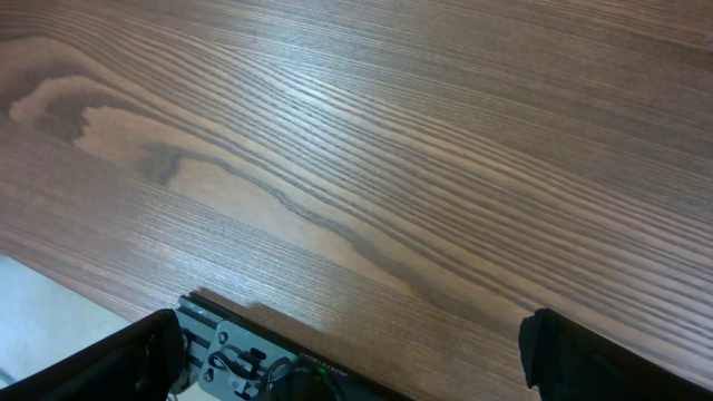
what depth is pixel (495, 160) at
about 30.7cm
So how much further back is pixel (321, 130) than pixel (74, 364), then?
about 27.3cm
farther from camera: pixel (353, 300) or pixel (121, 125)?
pixel (121, 125)
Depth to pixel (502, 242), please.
about 30.4cm
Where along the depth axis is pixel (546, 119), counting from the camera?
about 30.0cm
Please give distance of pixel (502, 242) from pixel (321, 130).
about 18.8cm
